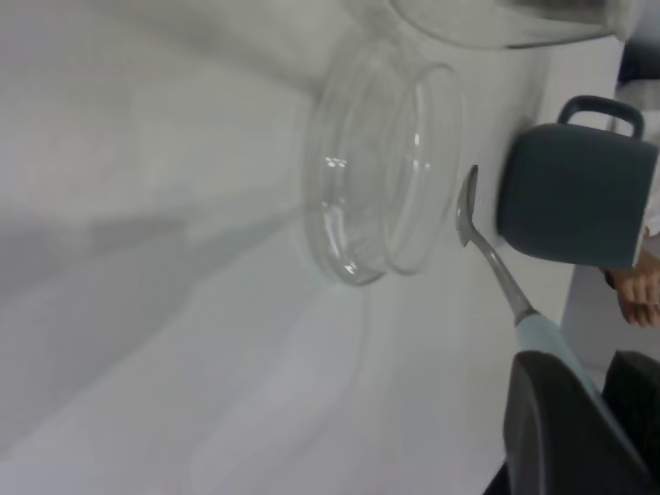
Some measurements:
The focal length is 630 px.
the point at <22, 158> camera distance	11.5 centimetres
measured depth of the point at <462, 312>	41.1 centimetres
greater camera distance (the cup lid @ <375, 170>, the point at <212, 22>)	the cup lid @ <375, 170>
